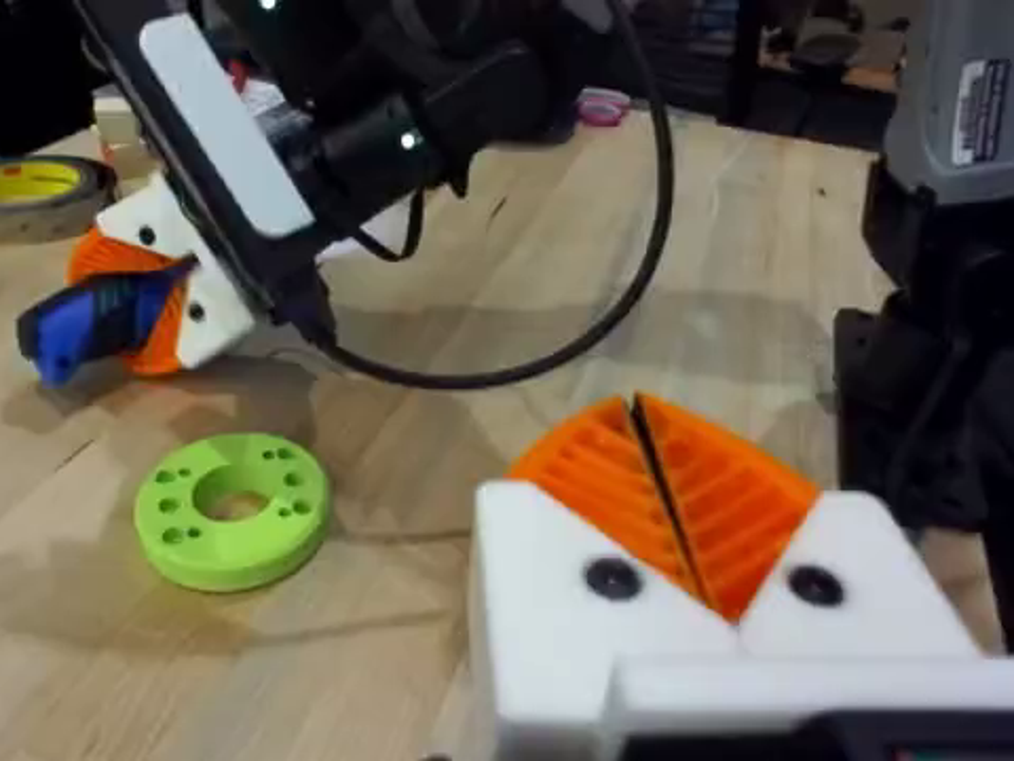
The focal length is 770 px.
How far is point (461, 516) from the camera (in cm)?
38.4
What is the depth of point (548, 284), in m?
0.572
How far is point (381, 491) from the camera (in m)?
0.394
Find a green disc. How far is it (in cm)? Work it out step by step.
Position in the image: (220, 557)
Endpoints: (136, 512), (326, 512)
Size in pixels = 326 - 136 = 190 px
Physical size ≈ 8.5 cm
Depth = focal length × physical size / size in pixels = 770 × 8.5 / 190 = 34.4 cm
